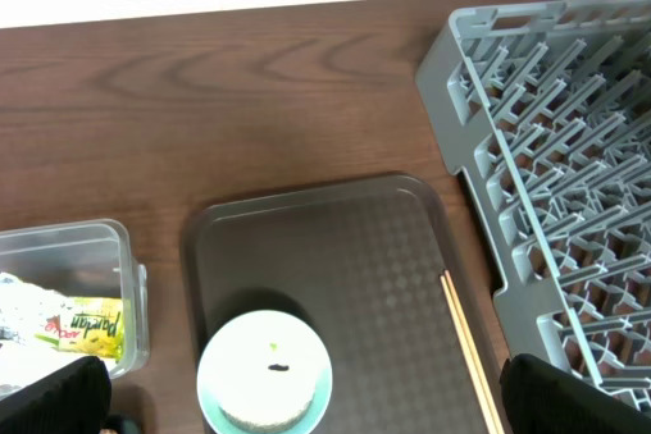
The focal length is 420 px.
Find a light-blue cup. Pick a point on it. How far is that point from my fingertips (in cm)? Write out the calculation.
Where the fingertips would meet: at (304, 378), depth ≈ 9.5 cm
Light-blue cup: at (314, 411), depth ≈ 38.0 cm
Ahead = object depth − fingertip depth = 38.0 − 9.5 = 28.5 cm
Right of the fingertips ≈ 0.6 cm
Down from the fingertips ≈ 13.2 cm
Total distance = √(ahead² + right² + down²) = √(28.5² + 0.6² + 13.2²) = 31.4 cm
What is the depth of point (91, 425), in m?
0.088
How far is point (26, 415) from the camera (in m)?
0.068
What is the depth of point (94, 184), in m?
0.466
